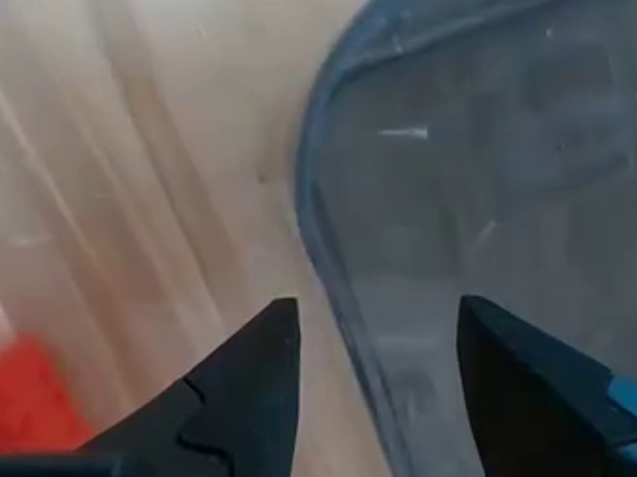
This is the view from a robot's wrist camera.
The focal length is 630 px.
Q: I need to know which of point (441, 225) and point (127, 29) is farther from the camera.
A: Point (441, 225).
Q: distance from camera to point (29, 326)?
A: Around 14.7 centimetres.
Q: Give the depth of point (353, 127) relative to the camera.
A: Around 15.0 centimetres.
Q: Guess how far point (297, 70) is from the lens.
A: Around 14.5 centimetres.
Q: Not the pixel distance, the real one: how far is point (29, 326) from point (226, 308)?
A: Around 4.5 centimetres.
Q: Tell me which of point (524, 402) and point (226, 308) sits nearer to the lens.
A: Point (524, 402).
